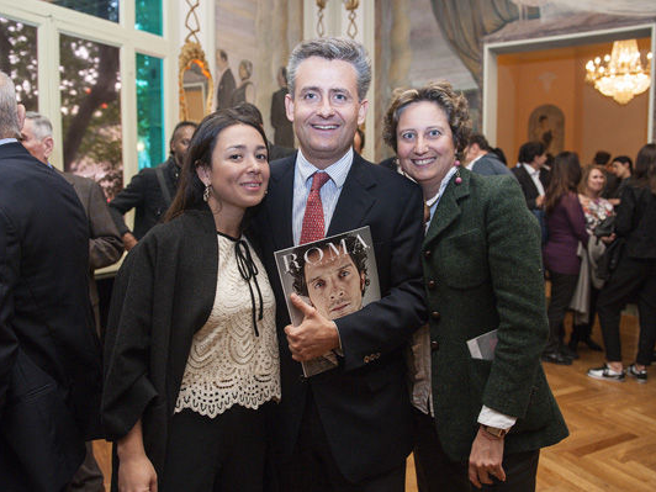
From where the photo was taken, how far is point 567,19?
792cm

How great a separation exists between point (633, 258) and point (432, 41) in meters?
5.05

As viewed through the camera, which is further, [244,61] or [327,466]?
[244,61]

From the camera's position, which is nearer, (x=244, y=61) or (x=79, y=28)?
(x=79, y=28)

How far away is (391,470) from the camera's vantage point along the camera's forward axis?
1.78 m

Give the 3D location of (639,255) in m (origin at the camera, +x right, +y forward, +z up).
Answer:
(2.61, 4.95, -0.08)

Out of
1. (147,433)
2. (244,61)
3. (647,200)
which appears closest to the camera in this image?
(147,433)

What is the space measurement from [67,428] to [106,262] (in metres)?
1.72

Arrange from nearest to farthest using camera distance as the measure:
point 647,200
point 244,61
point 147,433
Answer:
1. point 147,433
2. point 647,200
3. point 244,61

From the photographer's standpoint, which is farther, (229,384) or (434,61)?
(434,61)

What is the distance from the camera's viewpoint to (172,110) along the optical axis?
22.1 feet

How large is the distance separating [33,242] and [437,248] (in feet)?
3.81

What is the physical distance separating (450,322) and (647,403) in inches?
150

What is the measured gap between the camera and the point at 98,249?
3331 millimetres

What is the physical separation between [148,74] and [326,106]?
5.39m

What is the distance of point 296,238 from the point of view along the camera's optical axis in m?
1.80

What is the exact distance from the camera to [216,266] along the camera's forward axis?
1.65 meters

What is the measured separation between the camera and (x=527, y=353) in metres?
1.63

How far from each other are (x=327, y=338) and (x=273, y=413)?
0.39 metres

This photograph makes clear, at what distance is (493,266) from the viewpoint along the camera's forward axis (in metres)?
1.66

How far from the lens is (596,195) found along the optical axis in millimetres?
6029

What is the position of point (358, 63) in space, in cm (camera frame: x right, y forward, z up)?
(9, 181, 56)

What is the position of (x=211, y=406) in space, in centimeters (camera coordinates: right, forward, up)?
(-33, 165, -45)
